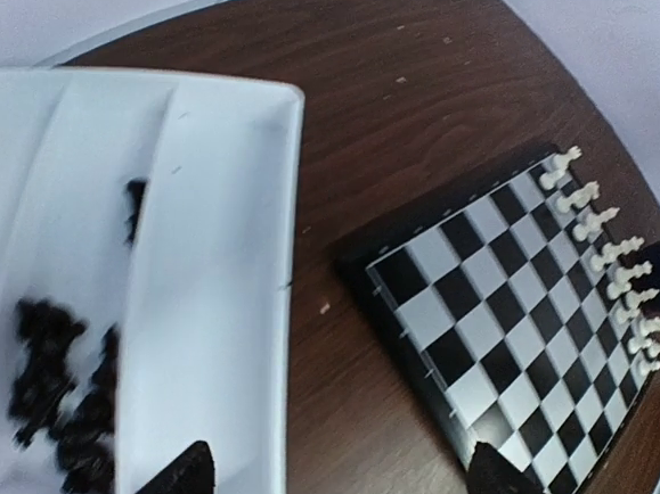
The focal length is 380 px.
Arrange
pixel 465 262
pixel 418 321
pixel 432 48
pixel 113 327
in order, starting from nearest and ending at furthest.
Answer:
pixel 113 327 → pixel 418 321 → pixel 465 262 → pixel 432 48

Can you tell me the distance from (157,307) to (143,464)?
94 mm

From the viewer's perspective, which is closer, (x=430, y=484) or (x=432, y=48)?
(x=430, y=484)

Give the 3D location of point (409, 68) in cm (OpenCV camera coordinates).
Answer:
(7.6, -17.3, 33.9)

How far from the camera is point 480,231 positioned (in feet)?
0.902

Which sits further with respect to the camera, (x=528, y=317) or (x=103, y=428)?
(x=528, y=317)

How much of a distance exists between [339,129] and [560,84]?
35.9 cm

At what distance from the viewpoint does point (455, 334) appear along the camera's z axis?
0.790ft

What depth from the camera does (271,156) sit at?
0.262m

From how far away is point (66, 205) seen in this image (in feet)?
0.697

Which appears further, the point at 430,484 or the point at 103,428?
the point at 430,484

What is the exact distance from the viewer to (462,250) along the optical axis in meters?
0.264

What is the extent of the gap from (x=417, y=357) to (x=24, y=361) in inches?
9.66

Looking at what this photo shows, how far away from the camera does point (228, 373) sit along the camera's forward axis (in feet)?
0.688

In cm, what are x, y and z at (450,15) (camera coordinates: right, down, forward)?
(14.7, -28.9, 40.2)

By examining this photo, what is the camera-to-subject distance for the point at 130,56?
0.860ft

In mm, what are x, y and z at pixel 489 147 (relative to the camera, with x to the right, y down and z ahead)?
(150, -95, 334)

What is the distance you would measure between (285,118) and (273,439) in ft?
0.636

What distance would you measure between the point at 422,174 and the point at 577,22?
452 millimetres

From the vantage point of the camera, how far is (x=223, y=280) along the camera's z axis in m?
0.228

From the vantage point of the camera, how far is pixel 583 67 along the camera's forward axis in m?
0.474

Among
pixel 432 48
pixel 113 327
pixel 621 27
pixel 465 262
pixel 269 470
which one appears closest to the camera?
pixel 269 470

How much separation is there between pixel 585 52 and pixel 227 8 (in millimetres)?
523
